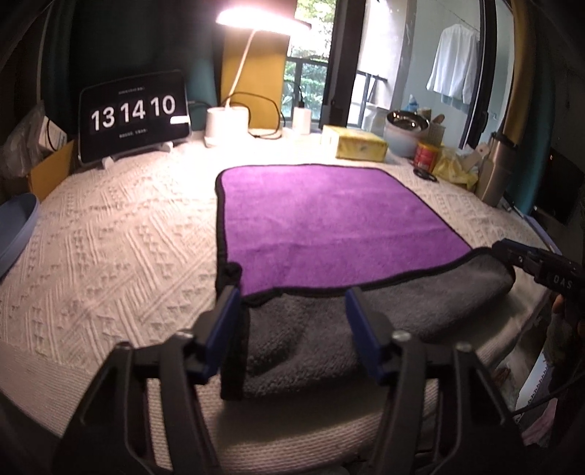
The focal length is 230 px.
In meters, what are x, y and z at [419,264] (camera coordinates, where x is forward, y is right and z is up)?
(0.193, 0.128, -0.028)

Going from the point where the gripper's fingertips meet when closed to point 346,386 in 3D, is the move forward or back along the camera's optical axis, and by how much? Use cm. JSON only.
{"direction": "back", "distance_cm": 2.8}

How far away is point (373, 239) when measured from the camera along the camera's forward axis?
21.6 centimetres

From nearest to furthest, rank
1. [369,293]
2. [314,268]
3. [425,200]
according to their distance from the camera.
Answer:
[369,293], [314,268], [425,200]

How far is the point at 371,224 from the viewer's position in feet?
0.78

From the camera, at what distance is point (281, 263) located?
0.584 feet

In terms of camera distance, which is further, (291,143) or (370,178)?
(291,143)

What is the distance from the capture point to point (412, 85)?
5.667ft

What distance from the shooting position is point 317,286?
6.41 inches

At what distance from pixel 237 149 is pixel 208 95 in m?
0.17

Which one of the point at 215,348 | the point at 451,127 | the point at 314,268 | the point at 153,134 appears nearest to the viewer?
the point at 215,348

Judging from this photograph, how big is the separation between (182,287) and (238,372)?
84 millimetres

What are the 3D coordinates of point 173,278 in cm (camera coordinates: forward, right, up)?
(15.5, -9.1, -3.3)

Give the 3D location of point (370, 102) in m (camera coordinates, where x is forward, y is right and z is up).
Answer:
(2.063, 0.901, 1.505)

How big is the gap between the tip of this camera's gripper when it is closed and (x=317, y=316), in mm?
24

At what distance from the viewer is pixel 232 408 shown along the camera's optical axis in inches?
3.59

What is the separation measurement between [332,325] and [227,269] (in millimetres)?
83

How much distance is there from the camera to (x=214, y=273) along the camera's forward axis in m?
0.17

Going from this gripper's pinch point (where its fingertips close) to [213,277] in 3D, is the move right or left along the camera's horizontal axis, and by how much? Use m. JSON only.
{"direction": "left", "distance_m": 0.058}

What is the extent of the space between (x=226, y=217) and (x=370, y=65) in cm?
280.6

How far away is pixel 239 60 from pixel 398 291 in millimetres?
505

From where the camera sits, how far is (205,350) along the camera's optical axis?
0.07 metres

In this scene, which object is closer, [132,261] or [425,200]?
[132,261]

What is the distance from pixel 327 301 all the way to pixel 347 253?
6.4 centimetres

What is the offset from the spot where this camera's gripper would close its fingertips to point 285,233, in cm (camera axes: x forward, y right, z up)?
(7.7, -0.4, 3.7)

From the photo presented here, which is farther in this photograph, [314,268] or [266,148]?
[266,148]

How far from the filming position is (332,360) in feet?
0.34
